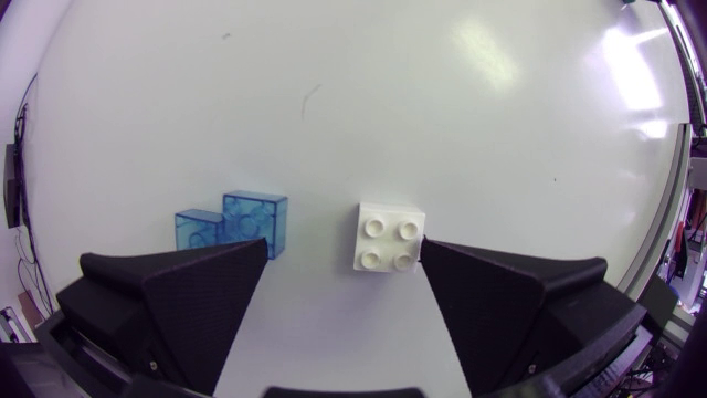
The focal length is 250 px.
How far are point x=326, y=72 and the small white brick at x=389, y=237 from each other?
Answer: ~3.7 inches
What's the distance between point x=400, y=341 and point x=208, y=20?
Answer: ~10.1 inches
Let me know the depth of point x=326, y=72.
Answer: ~5.1 inches
Camera-to-small white brick at x=389, y=237 range?
Answer: ~4.8 inches
how far away is point x=388, y=191 from the camera in this shot
Answer: ~5.2 inches
Quick one: depth of point x=452, y=75?
Answer: ~4.9 inches
If I'm looking through this camera, how far away is point x=349, y=16?
Answer: ~5.0 inches
Can you measure point x=388, y=191 to point x=349, y=16?
Answer: ~4.2 inches
